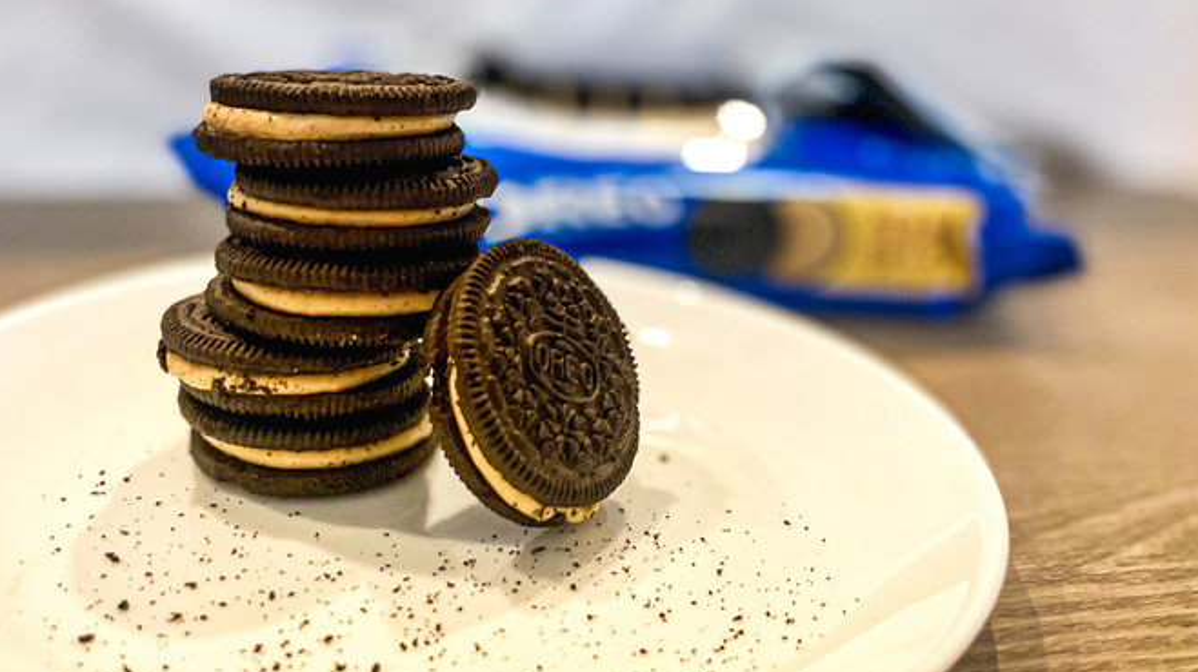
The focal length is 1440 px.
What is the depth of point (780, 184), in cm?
38.2
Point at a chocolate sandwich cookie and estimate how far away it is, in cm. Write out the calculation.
Location: (531, 385)
Endpoints: (506, 244), (557, 523)
Size in the image = √((557 - 506)² + (523 - 244)²) = 284 px
Physical size ≈ 4.5 cm
Depth = focal length × physical size / size in the image = 1440 × 4.5 / 284 = 22.8 cm
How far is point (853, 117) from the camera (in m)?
0.436
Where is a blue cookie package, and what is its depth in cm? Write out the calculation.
Location: (769, 202)
Endpoints: (173, 144), (1075, 246)
Size in the image = √((1075 - 173)² + (246 - 144)²) = 908 px
Physical size ≈ 24.2 cm
Depth = focal length × physical size / size in the image = 1440 × 24.2 / 908 = 38.4 cm
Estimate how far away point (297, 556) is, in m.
0.231
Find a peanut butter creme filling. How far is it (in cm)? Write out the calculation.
Location: (319, 124)
Endpoints: (202, 117), (449, 126)
Size in the image = √((449 - 202)² + (126 - 117)²) = 247 px
Physical size ≈ 3.9 cm
Depth = focal length × physical size / size in the image = 1440 × 3.9 / 247 = 22.7 cm
